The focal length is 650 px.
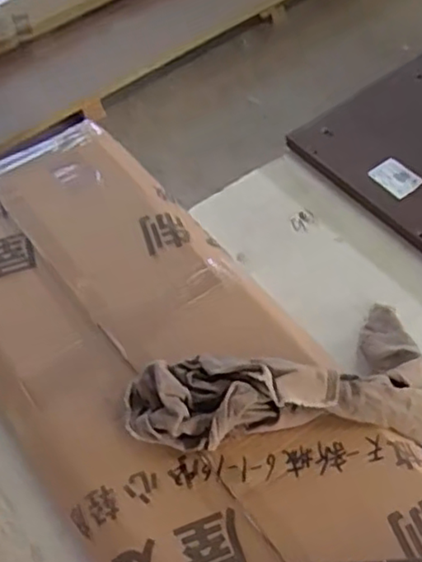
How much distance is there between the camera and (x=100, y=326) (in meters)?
0.69

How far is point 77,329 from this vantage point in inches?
27.14

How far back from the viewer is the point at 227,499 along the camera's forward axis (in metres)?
0.54

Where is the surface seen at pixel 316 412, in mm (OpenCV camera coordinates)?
(96, 119, 570)

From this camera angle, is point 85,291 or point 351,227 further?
point 351,227

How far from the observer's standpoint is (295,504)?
0.53 metres

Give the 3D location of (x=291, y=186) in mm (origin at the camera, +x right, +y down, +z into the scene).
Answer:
(105, -116, 846)

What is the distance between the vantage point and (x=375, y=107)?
914 millimetres

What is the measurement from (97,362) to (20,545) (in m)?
0.19

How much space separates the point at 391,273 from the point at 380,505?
0.30 metres

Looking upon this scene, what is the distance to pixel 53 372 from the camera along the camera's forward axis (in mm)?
661

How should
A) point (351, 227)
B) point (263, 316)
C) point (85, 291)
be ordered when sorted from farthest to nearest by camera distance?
point (351, 227) → point (85, 291) → point (263, 316)

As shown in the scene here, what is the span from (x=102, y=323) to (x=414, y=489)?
1.169ft

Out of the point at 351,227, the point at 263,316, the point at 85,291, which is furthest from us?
the point at 351,227

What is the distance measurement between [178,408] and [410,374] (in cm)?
22.1

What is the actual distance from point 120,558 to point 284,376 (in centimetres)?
20.8

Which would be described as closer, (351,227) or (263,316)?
(263,316)

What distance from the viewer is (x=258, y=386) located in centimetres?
55.6

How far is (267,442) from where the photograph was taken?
0.57 m

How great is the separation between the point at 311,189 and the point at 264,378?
358 mm

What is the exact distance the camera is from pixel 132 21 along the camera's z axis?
237.9cm

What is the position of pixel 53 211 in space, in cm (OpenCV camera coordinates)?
(-17.5, -7.3, 79.9)
